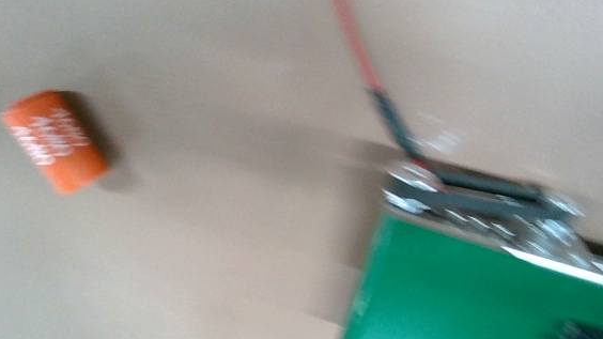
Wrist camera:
### Determine the physical width of the orange cylinder located at [43, 123].
Options: 3 in | 5 in | 9 in | 2 in
2 in

### From where this photo was taken, how far away is the orange cylinder located at [43, 123]?
Options: 7 in | 24 in | 13 in | 44 in
13 in

### longest dimension the orange cylinder located at [43, 123]
Options: 3 in | 5 in | 2 in
3 in

